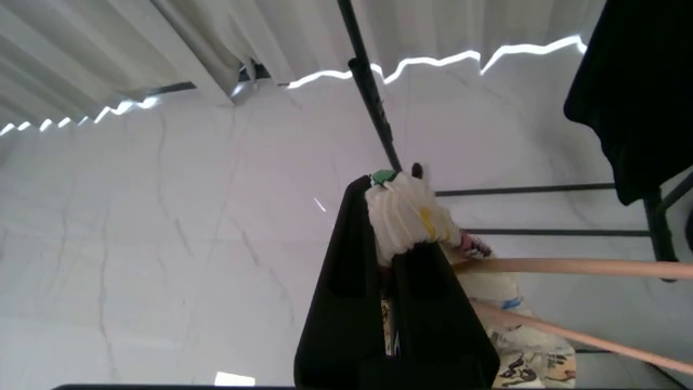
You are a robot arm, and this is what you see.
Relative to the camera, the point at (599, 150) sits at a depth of 120.2 centimetres.
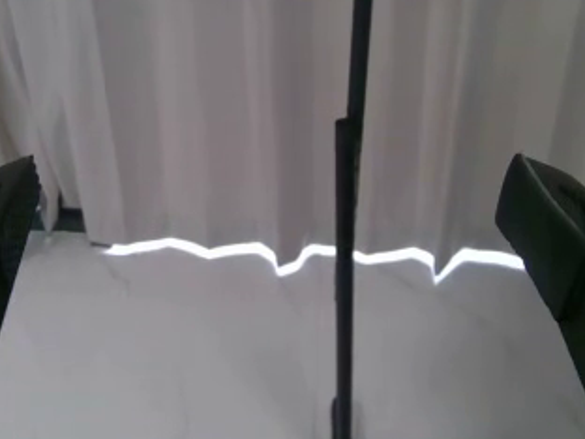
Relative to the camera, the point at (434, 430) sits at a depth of 129.5 centimetres.
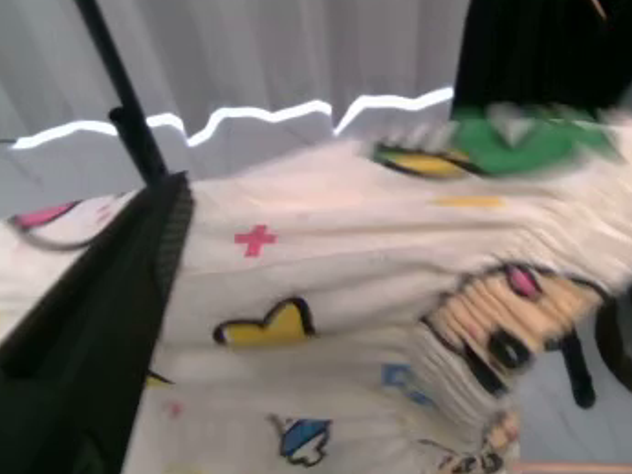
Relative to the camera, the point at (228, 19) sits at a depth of 150.4 centimetres.
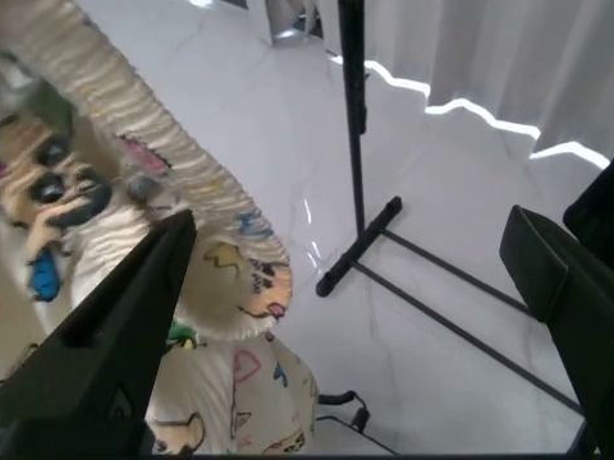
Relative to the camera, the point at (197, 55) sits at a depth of 195.0 centimetres.
